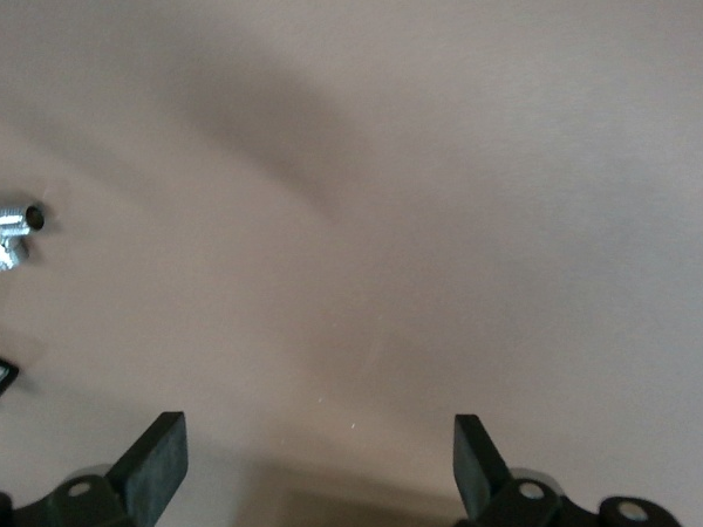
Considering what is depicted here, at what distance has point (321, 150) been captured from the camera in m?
0.236

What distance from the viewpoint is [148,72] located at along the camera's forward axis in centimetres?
22.0

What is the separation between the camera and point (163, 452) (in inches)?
5.20

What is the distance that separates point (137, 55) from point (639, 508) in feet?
0.834

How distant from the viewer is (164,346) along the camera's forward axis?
0.309m

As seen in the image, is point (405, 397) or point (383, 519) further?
point (383, 519)

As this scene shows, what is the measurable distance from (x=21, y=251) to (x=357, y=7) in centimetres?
23.2

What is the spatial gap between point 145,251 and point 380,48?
0.176 m

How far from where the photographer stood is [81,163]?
244 millimetres

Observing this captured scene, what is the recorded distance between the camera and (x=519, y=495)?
0.103m

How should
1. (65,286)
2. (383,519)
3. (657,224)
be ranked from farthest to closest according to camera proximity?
1. (383,519)
2. (65,286)
3. (657,224)

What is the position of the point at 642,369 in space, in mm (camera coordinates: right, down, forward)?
(195, 71, 303)

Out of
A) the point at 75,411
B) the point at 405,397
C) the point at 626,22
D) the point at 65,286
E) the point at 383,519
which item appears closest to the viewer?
the point at 626,22

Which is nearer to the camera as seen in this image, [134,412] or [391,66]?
[391,66]

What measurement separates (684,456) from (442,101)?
1.092 feet

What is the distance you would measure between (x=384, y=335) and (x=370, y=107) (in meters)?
0.144

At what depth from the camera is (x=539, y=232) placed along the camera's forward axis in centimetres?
25.5

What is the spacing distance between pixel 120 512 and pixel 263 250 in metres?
0.185

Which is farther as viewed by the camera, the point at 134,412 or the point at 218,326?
the point at 134,412

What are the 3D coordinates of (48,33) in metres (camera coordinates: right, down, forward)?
(-0.143, -0.109, 0.213)

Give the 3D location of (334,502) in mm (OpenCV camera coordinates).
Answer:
(-15, 210, 395)

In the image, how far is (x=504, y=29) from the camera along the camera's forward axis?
0.672 feet

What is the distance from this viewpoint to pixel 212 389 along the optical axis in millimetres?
328
